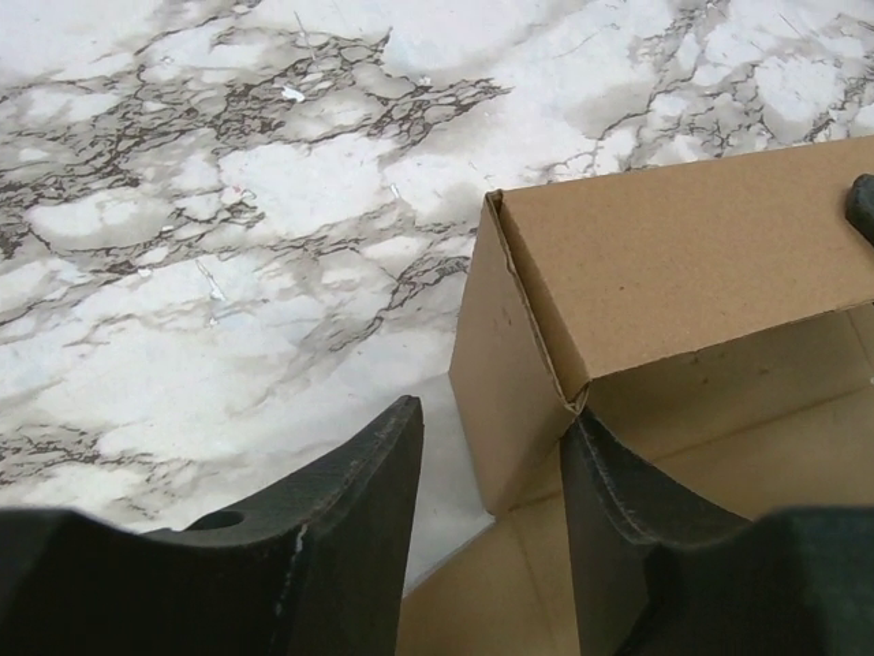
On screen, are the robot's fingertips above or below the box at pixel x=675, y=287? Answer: In the image, the robot's fingertips are below the box at pixel x=675, y=287.
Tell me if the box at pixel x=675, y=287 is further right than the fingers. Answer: Yes.
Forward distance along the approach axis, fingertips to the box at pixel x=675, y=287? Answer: Close to 0.005 metres.
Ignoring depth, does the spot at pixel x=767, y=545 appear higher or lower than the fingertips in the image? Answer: In the image, the spot at pixel x=767, y=545 appears lower than the fingertips.
